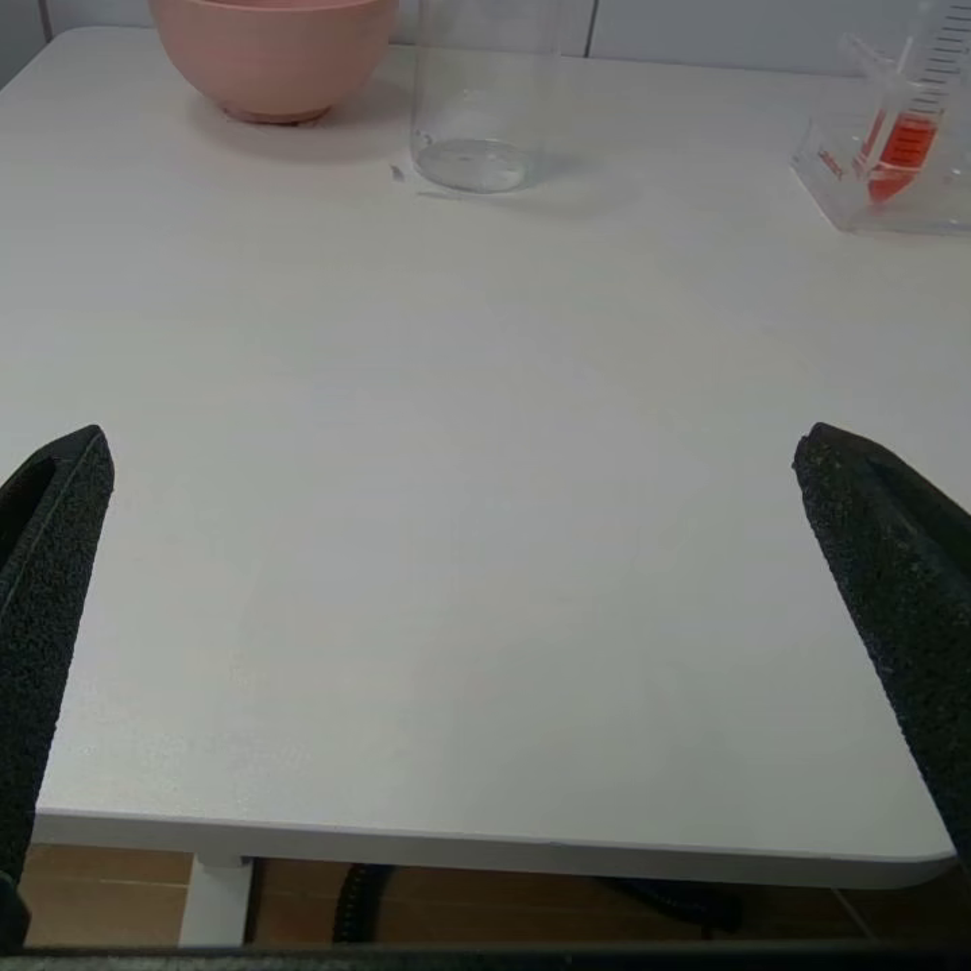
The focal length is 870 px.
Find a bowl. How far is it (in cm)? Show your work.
Position in the image: (275, 55)
Edge pixels: (173, 62), (378, 62)
Size in the image = 378 - 173 = 205 px
Real size ~ 11.7 cm
Distance from the camera = focal length * real size / size in the image = 870 * 11.7 / 205 = 49.7 cm
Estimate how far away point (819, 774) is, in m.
0.233
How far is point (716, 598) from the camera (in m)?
0.274
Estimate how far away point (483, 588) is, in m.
0.273
